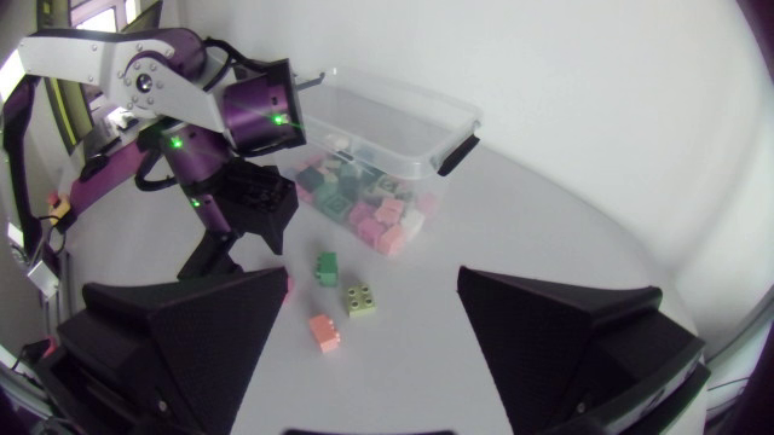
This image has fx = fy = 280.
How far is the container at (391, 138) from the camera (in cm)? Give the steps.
Real span ≈ 22.7 cm
Edges: (329, 216), (406, 85)
Apparent span = √((406 − 329)² + (216 − 85)²) = 152 px
Distance from the camera = focal length × real span ÷ apparent span = 280 × 22.7 ÷ 152 = 41.8 cm
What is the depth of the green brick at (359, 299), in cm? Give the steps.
Real span ≈ 3.4 cm
Edges: (356, 286), (363, 315)
Apparent span = √((363 − 356)² + (315 − 286)²) = 30 px
Distance from the camera = focal length × real span ÷ apparent span = 280 × 3.4 ÷ 30 = 31.7 cm
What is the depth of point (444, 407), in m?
0.22
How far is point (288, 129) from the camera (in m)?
0.18
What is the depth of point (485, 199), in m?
0.47
